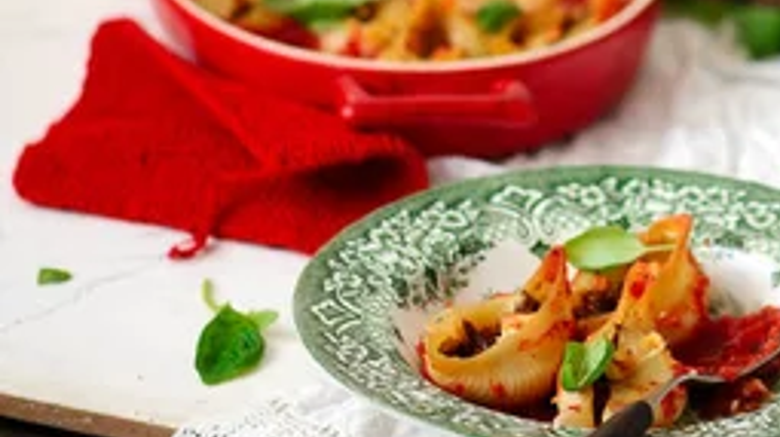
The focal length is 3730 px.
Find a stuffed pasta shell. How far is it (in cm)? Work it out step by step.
Pixel: (503, 340)
Edge pixels: (438, 386), (570, 294)
Apparent size = √((570 − 438)² + (386 − 294)²) = 161 px
True size ≈ 6.6 cm
Depth = focal length × true size / apparent size = 3730 × 6.6 / 161 = 152.9 cm
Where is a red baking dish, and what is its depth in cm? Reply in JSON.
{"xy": [432, 90], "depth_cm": 172.8}
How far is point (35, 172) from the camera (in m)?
1.702
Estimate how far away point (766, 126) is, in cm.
179.8
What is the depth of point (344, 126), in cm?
170.5
